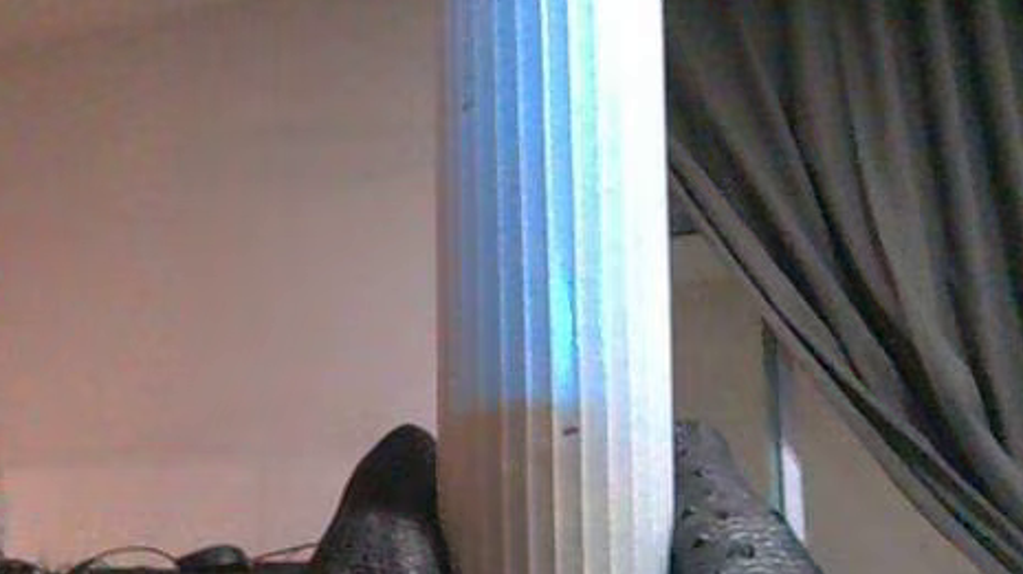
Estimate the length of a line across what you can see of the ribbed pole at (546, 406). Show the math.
True span ≈ 2.0 cm
Edge pixels: (441, 406), (669, 406)
Apparent span = 669 − 441 = 228 px
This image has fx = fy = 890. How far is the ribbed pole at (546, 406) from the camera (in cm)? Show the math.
Distance = focal length × true span ÷ apparent span = 890 × 2.0 ÷ 228 = 7.8 cm
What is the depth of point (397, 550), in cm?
7.2
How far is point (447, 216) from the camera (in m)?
0.080
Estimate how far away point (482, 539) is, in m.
0.074
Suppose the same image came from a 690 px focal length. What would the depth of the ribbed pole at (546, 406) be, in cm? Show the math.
Distance = focal length × true span ÷ apparent span = 690 × 2.0 ÷ 228 = 6.1 cm
